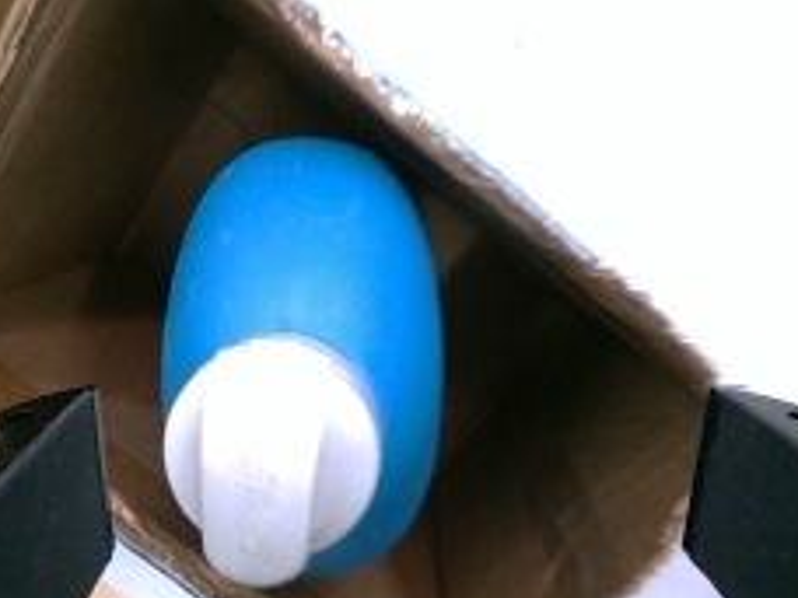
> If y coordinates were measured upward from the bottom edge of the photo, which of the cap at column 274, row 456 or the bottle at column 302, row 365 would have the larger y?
The bottle.
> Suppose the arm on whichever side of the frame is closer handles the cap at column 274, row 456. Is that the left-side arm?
Yes.
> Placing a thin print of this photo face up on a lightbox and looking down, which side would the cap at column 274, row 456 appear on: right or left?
Left.
